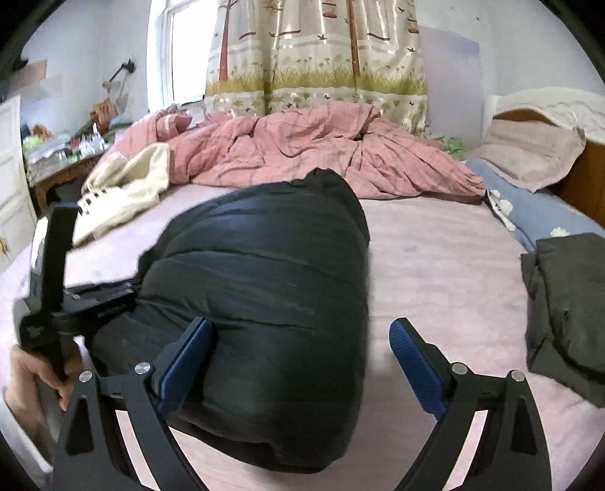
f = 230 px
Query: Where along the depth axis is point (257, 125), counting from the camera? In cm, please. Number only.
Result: 67.5
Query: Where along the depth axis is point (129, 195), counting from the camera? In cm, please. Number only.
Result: 48.4
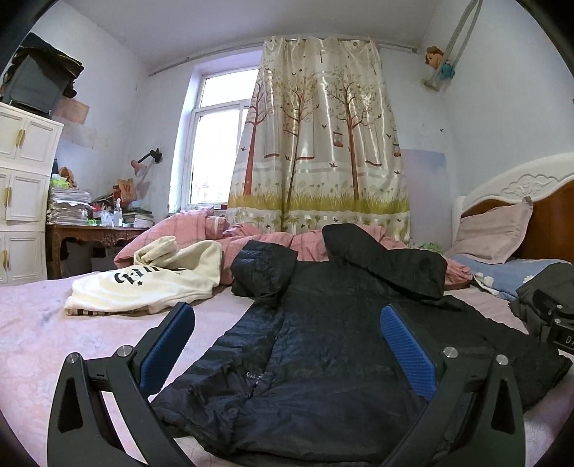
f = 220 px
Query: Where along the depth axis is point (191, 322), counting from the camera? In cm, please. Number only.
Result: 9.8
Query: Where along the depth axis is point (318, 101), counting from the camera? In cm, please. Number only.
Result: 126.4
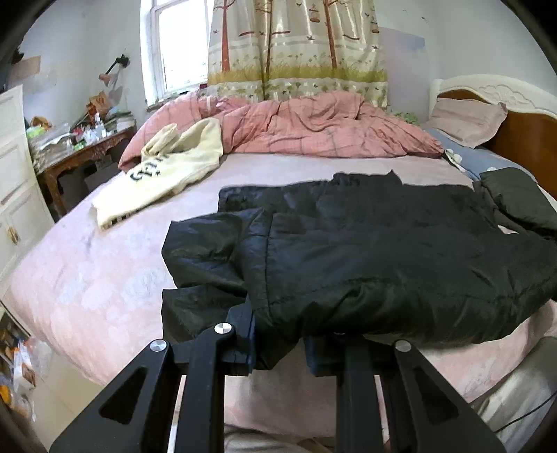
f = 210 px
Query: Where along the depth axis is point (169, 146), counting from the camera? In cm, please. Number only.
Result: 59.7
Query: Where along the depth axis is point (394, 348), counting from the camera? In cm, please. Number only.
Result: 6.3
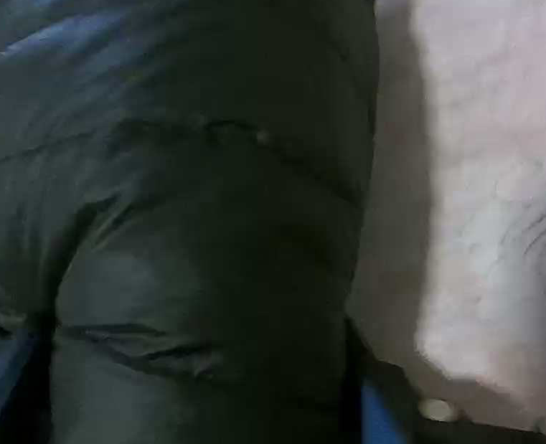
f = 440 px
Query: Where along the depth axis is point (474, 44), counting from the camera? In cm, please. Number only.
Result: 16.4
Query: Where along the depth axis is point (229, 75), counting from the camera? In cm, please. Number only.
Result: 9.5
